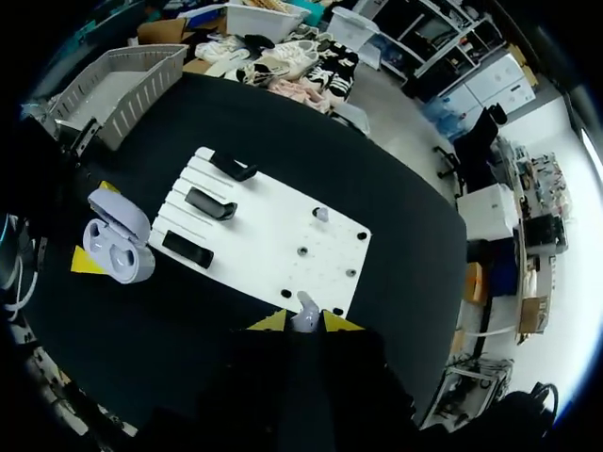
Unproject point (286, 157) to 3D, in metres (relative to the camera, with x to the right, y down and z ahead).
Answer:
(-0.030, -0.124, 0.295)

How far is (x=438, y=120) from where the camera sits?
193.6cm

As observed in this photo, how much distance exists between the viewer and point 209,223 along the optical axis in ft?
0.768

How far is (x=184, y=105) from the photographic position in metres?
0.249

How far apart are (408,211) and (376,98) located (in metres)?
2.010

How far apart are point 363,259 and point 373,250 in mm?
33

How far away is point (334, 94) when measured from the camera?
0.632 metres

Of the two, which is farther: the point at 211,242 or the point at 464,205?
the point at 464,205

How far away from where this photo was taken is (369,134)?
1.474 metres

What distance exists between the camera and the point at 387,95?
176.7cm

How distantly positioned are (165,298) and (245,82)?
27.64 inches

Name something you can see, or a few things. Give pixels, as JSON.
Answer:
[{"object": "small earbud", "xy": [304, 319]}]

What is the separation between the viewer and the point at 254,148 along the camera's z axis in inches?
11.02

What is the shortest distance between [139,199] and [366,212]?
0.361 metres

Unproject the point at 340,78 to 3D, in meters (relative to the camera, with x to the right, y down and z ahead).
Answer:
(0.145, -0.658, 0.626)

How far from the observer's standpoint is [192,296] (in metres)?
0.217

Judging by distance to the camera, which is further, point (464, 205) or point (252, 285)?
point (464, 205)

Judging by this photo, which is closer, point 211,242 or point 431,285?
point 211,242
